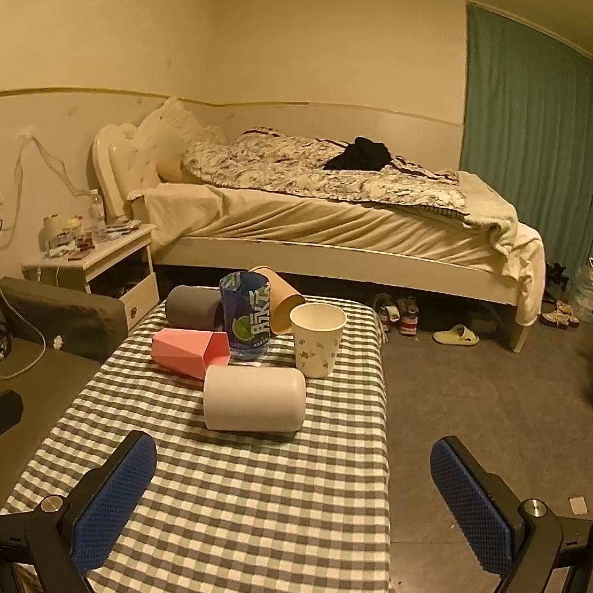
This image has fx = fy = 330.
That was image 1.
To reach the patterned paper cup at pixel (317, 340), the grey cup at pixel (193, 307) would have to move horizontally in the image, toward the right.
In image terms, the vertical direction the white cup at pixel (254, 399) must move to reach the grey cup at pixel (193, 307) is up.
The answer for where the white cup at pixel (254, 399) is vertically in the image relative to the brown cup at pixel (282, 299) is down.
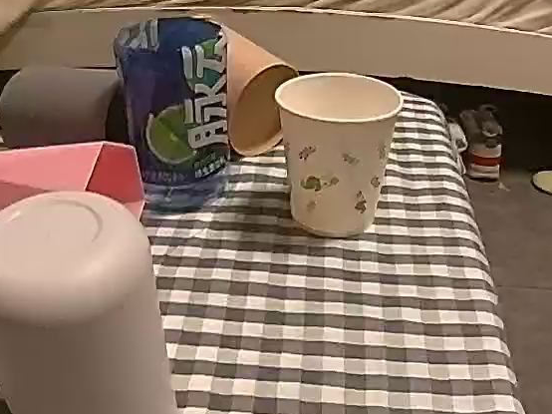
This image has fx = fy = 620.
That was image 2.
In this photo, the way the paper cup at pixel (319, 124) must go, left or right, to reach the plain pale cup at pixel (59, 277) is left.
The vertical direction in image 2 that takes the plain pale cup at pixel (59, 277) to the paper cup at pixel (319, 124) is up.
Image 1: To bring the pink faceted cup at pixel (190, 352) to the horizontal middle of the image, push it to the right.
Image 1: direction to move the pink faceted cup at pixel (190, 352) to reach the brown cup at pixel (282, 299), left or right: right
